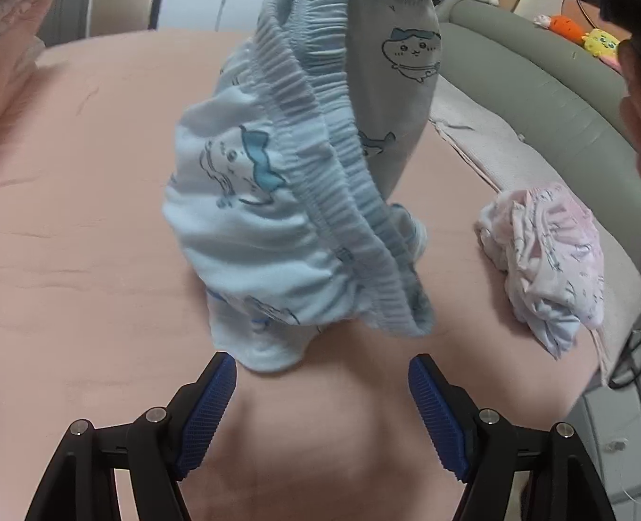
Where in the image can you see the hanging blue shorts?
[288, 221]

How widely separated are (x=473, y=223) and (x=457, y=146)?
284 mm

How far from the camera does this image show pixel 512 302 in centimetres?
26.5

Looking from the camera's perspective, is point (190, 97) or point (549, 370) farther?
point (190, 97)

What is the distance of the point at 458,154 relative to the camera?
0.533m

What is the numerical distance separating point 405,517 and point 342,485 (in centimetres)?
5.3

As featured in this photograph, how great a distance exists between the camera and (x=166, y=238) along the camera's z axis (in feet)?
0.691

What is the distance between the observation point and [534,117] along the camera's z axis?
0.660 meters

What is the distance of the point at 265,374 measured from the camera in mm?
172

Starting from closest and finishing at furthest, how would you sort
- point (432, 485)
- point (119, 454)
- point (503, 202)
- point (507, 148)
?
point (119, 454), point (432, 485), point (503, 202), point (507, 148)

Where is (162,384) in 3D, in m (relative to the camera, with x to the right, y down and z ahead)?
(-0.097, 0.075, 0.147)

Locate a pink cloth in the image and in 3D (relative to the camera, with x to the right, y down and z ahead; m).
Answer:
[547,263], at (0.212, 0.000, 0.210)

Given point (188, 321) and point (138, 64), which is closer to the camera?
point (188, 321)

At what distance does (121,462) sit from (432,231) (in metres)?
0.342

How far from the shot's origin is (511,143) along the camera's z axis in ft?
2.069

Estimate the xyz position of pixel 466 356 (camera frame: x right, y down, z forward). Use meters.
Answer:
(0.132, 0.085, 0.226)

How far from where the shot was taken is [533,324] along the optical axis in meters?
0.249

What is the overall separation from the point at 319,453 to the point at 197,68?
2.118 ft

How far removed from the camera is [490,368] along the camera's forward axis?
225 millimetres
